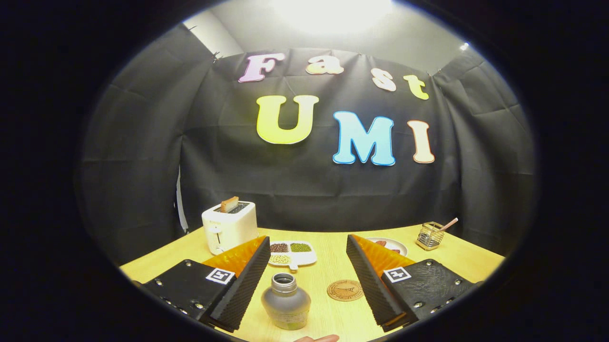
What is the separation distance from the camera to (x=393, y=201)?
0.72 meters

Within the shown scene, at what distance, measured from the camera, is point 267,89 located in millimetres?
705

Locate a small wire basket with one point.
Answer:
(430, 235)

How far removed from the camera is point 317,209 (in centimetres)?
71.2

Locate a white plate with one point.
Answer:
(391,245)

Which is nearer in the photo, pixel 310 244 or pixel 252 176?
pixel 310 244

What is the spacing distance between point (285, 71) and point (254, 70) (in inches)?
8.44

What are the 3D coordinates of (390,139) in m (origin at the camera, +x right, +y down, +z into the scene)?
(0.425, -0.226, 0.714)

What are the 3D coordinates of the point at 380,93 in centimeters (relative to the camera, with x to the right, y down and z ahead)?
(41.3, -55.9, 71.3)

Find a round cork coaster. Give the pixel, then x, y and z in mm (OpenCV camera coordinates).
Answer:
[345,290], at (77, 276, 238)

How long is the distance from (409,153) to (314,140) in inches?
20.72

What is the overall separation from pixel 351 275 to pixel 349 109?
800 mm

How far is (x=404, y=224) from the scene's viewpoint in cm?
72.2

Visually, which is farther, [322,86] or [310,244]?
[322,86]

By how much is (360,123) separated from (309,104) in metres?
0.28

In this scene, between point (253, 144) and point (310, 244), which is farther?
point (253, 144)

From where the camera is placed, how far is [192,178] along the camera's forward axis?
0.70m

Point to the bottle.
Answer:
(286, 302)

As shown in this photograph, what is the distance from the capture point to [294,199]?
71.1cm

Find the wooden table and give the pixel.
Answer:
(466, 259)

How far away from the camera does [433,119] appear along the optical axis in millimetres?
718

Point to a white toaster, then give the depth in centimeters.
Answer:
(229, 225), 36.1 centimeters

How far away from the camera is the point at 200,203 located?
70.7 centimetres
